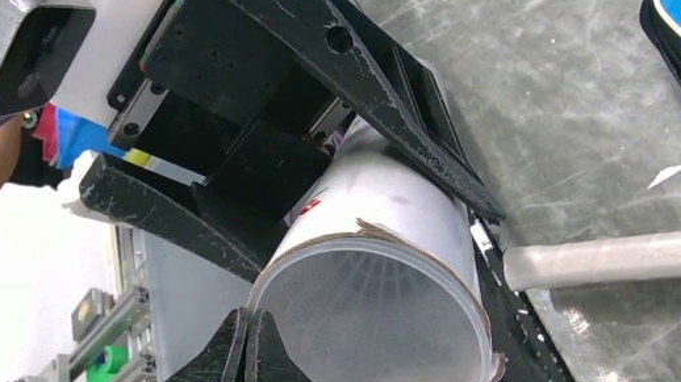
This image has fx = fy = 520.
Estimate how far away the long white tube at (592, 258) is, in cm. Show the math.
Real size: about 2.5 cm
Edges: (591, 242), (595, 283)
Size in pixels = sqrt((595 - 591)^2 + (283 - 242)^2) = 41 px
Distance from the camera = focal length * real size / size in pixels = 520 * 2.5 / 41 = 31.7 cm
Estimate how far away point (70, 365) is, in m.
0.972
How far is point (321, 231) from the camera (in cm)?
13.5
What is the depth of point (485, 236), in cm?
41.7
